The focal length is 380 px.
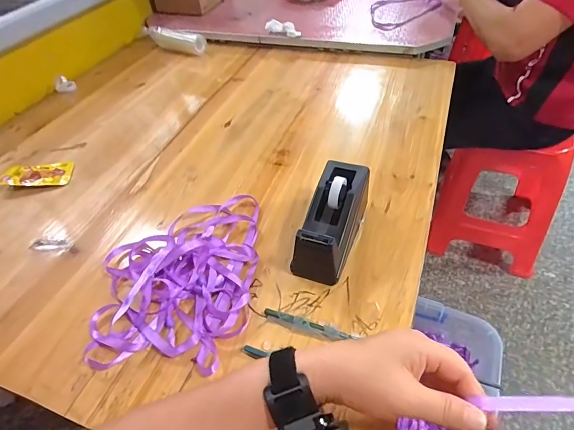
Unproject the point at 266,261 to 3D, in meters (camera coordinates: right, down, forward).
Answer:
(-0.026, 0.059, 0.477)

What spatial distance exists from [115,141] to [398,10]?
77.4cm

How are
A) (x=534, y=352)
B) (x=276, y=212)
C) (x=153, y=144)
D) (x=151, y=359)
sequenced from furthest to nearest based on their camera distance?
(x=534, y=352) → (x=153, y=144) → (x=276, y=212) → (x=151, y=359)

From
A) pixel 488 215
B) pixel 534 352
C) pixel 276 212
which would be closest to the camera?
pixel 276 212

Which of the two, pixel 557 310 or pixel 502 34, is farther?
pixel 557 310

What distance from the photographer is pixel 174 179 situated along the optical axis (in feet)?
1.989

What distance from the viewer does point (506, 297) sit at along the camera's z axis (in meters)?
1.229

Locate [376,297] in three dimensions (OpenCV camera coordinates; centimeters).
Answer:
(10.2, 9.4, 43.2)

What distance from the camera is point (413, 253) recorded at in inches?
18.58

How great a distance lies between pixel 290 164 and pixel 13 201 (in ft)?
1.577

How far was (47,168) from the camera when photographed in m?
0.646

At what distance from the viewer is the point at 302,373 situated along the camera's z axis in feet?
0.950

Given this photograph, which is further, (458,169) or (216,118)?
(458,169)

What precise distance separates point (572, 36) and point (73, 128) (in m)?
1.093

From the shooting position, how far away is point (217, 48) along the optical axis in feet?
3.268

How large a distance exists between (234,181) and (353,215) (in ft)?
0.728

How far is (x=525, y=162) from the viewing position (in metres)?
1.106

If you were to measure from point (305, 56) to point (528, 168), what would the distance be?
74.3 cm

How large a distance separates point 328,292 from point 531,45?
706 millimetres

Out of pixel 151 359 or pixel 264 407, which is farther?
pixel 151 359

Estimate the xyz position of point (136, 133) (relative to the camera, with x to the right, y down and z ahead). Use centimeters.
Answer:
(-28.7, -15.6, 72.0)

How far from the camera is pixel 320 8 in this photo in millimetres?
1043

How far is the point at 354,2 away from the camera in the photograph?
3.506 ft
